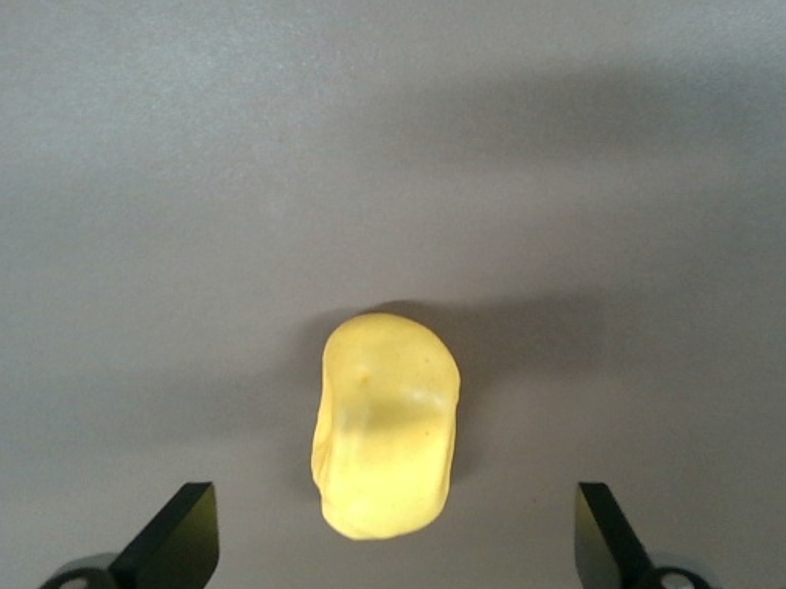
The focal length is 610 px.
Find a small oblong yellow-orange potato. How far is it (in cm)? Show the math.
Pixel: (384, 443)
Edge pixels: (373, 537), (398, 316)
Size in the image = √((398 − 373)² + (537 − 316)²) = 222 px
Physical size ≈ 8.6 cm
Depth = focal length × physical size ÷ size in the image = 610 × 8.6 ÷ 222 = 23.6 cm
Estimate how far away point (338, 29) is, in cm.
22.4
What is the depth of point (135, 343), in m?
0.264
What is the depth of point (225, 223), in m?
0.247
